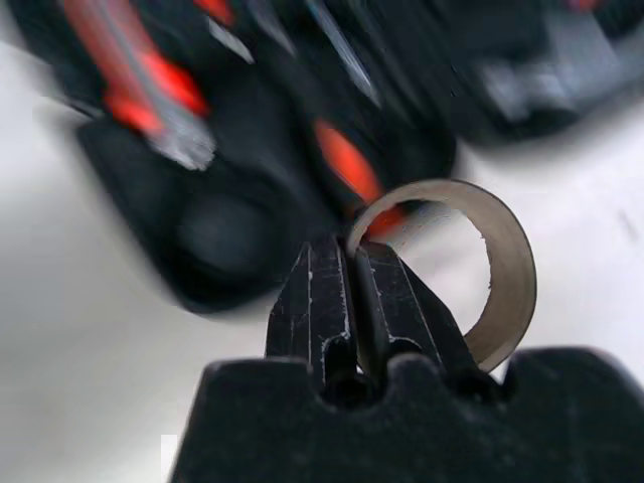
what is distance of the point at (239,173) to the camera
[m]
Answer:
It's about 0.164 m away.
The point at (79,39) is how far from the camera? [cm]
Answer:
It's 15.3 cm away.
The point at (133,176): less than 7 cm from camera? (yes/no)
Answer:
No.
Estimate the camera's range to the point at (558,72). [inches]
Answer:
It's roughly 6.5 in from the lens.
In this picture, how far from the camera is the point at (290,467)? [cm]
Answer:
The depth is 4.5 cm.
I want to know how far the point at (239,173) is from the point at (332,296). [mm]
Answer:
Approximately 105 mm.
